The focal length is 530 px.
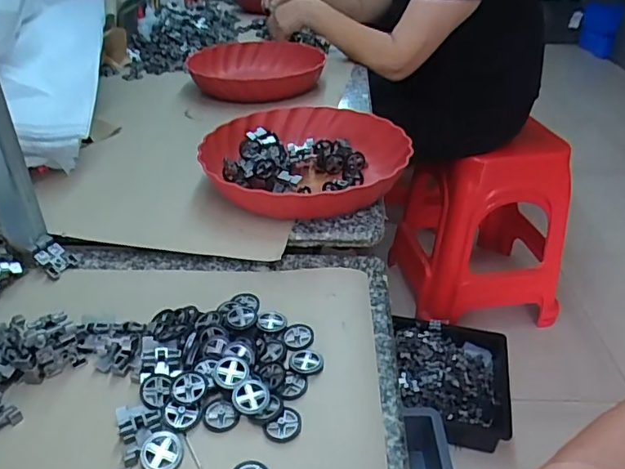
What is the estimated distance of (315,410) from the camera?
1.260ft

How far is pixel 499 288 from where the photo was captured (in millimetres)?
1363

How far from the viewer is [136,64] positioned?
1020 millimetres

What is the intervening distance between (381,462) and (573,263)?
1.377 m

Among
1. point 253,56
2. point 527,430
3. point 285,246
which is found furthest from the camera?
point 527,430

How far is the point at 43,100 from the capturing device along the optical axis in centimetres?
64.7

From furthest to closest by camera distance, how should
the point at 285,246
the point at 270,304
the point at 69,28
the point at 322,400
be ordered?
the point at 69,28 → the point at 285,246 → the point at 270,304 → the point at 322,400

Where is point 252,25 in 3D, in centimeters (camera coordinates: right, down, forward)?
(-15.0, -52.4, 132.0)

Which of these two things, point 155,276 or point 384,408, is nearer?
point 384,408

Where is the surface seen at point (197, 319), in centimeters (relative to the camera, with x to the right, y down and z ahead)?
(-9.9, 7.3, 45.1)

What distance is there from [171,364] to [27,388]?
0.367 feet

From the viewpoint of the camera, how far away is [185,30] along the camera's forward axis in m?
1.089

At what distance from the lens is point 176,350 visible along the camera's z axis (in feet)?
1.375

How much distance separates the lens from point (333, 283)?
50.5 cm

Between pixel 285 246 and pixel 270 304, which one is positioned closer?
pixel 270 304

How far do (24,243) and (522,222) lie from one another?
1.373m

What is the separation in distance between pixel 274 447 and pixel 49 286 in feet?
0.966

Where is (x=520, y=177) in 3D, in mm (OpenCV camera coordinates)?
(484, -132, 1223)

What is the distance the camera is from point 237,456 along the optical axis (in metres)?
0.360

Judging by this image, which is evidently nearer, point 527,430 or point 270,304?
point 270,304

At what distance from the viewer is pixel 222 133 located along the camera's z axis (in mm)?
661

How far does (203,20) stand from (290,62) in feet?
1.041

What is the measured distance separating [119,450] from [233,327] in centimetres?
12.4
